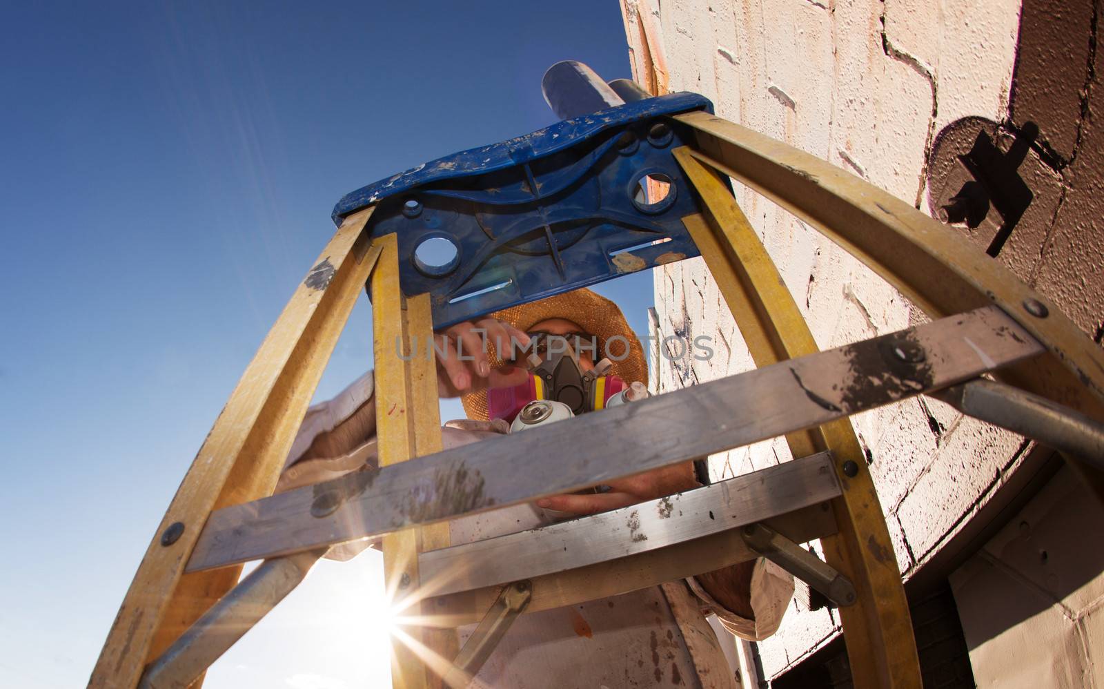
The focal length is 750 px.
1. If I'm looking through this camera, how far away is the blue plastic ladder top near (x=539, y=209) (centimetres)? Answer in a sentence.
The blue plastic ladder top near (x=539, y=209) lies at roughly 77.6 centimetres from the camera.
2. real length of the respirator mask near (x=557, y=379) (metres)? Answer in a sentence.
The physical length of the respirator mask near (x=557, y=379) comes to roughly 0.180 metres.
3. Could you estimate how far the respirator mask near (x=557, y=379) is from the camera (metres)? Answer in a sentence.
Measured from the camera, the respirator mask near (x=557, y=379) is 1.034 metres away.
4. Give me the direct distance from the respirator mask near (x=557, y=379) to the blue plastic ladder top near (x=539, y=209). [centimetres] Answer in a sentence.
The respirator mask near (x=557, y=379) and the blue plastic ladder top near (x=539, y=209) are 32.1 centimetres apart.
